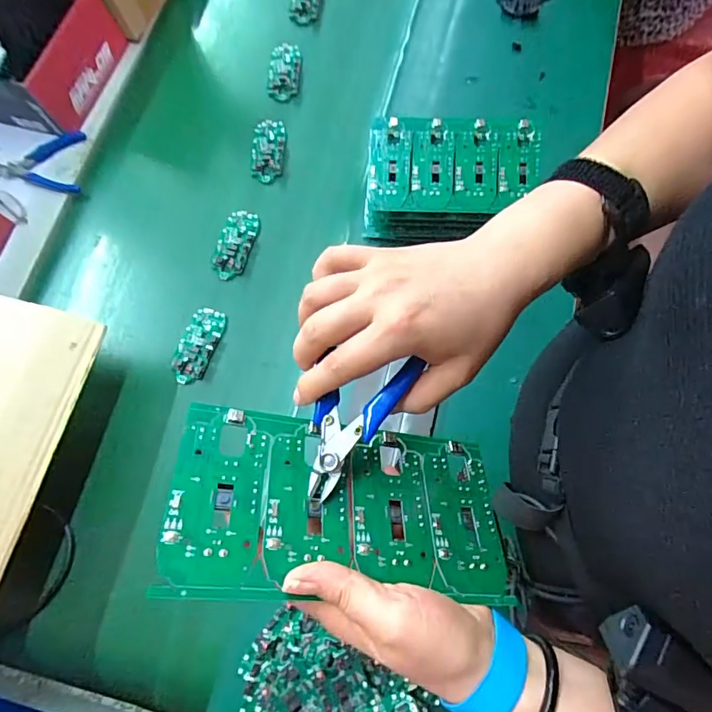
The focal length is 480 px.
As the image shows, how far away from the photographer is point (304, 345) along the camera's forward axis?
26.2 cm

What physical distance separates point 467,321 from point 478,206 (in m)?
0.34

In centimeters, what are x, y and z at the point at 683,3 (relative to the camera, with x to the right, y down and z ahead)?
(66.6, -70.8, 96.5)

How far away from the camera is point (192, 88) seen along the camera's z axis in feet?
2.83

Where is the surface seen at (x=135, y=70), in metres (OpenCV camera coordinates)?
(-0.329, -0.428, 0.789)

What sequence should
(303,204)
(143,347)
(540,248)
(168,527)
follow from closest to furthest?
(168,527)
(540,248)
(143,347)
(303,204)

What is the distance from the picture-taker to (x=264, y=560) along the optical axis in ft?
0.77

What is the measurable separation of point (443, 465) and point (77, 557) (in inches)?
18.83

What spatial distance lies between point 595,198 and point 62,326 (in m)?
0.54

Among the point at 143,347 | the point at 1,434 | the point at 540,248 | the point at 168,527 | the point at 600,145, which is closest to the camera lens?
the point at 168,527

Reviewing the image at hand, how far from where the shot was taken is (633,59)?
106.6cm

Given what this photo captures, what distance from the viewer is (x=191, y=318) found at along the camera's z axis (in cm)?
63.4

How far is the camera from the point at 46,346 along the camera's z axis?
0.56 m

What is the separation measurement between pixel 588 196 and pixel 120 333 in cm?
57.6

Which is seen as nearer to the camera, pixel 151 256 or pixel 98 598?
pixel 98 598

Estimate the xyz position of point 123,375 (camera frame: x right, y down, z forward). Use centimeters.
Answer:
(-28.8, 2.8, 62.9)

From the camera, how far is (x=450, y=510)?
28.8 centimetres

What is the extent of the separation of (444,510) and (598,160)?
0.755ft

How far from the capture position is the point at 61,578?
55.2cm

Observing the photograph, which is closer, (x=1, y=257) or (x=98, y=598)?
(x=98, y=598)

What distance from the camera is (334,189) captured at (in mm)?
769

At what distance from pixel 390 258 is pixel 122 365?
48.1 cm

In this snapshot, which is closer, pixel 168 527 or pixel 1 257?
pixel 168 527
